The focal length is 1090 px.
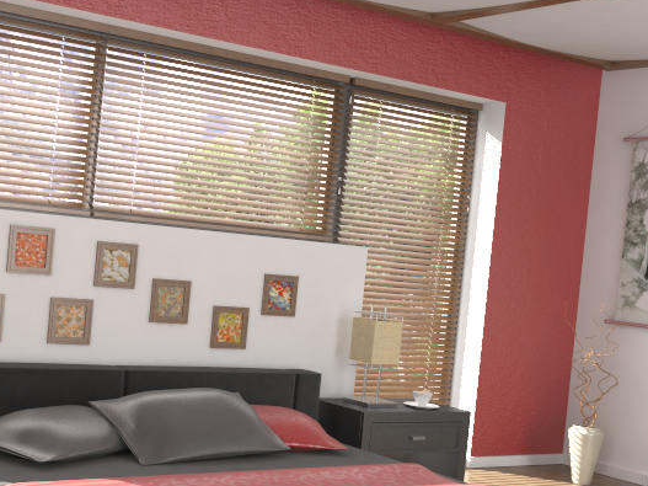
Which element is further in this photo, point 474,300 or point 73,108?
point 474,300

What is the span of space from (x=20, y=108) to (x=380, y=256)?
223 cm

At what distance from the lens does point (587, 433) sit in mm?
6116

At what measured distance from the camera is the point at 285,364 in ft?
17.6

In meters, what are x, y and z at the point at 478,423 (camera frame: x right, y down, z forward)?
(0.89, 1.05, 6.37)

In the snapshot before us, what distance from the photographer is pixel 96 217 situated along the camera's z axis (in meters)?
5.04

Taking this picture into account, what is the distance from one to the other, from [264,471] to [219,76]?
7.50 ft

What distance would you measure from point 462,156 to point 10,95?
9.08 ft

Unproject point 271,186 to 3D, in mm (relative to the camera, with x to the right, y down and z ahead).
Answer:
(-273, -289, 5603)

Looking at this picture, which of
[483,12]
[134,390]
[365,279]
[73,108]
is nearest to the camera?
[134,390]

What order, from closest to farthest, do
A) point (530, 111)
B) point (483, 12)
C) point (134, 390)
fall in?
point (134, 390)
point (483, 12)
point (530, 111)

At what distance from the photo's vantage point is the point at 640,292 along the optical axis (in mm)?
6494

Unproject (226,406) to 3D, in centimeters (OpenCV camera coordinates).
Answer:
(-39, 65, 430)

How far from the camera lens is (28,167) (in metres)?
4.79

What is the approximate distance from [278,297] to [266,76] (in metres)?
1.16

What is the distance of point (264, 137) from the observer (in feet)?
18.3

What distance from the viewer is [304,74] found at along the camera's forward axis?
5.74 meters

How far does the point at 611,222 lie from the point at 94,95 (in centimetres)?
330

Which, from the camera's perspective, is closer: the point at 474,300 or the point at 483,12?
the point at 483,12

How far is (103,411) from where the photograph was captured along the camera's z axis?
413 cm

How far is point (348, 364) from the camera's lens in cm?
546

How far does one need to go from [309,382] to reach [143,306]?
91cm

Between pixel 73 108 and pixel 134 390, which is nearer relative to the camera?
pixel 134 390
